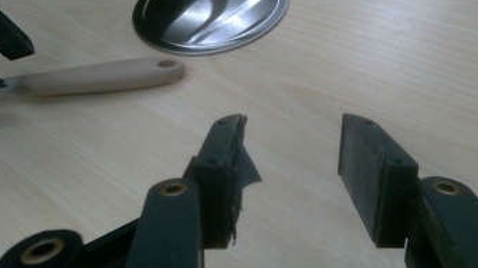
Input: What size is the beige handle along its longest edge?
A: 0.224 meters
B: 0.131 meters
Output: B
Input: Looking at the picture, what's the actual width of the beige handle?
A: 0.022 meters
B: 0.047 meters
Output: A
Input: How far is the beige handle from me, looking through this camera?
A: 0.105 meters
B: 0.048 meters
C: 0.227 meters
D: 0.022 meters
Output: C
